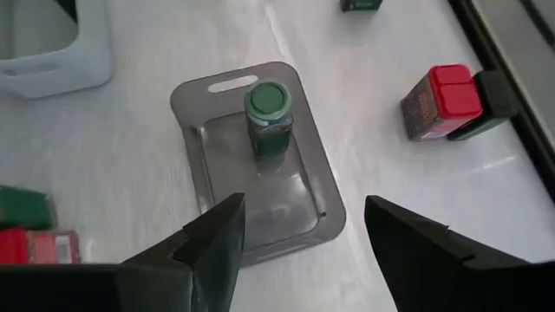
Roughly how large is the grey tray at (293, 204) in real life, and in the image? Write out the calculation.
Actual size ~ 21.5 cm
Edge pixels: (230, 72), (285, 253)
Size in the image = sqrt((285 - 230)**2 + (253 - 72)**2) = 189 px
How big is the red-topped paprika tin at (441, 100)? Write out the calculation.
Actual size ~ 8.8 cm
Edge pixels: (403, 112), (476, 90)
Size in the image = sqrt((476 - 403)**2 + (112 - 90)**2) = 76 px
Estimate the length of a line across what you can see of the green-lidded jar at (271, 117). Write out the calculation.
Actual size ~ 4.3 cm
Edge pixels: (247, 121), (291, 115)
Size in the image = sqrt((291 - 247)**2 + (121 - 115)**2) = 44 px
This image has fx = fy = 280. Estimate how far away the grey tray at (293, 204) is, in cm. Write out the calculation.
Distance = focal length * actual size / size in the image = 280 * 21.5 / 189 = 31.9 cm
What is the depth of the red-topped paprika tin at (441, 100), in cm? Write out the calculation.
Distance = focal length * actual size / size in the image = 280 * 8.8 / 76 = 32.4 cm
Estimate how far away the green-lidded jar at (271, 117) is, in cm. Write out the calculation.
Distance = focal length * actual size / size in the image = 280 * 4.3 / 44 = 27.4 cm
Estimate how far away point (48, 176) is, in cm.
34.8
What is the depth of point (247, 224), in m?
0.337
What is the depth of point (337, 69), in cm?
41.1
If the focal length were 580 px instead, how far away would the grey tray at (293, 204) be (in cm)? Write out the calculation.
Distance = focal length * actual size / size in the image = 580 * 21.5 / 189 = 66.0 cm
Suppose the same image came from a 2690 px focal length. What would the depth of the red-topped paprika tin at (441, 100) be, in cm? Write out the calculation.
Distance = focal length * actual size / size in the image = 2690 * 8.8 / 76 = 311.5 cm
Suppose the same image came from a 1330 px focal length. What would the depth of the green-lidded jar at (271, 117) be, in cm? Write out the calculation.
Distance = focal length * actual size / size in the image = 1330 * 4.3 / 44 = 130.0 cm
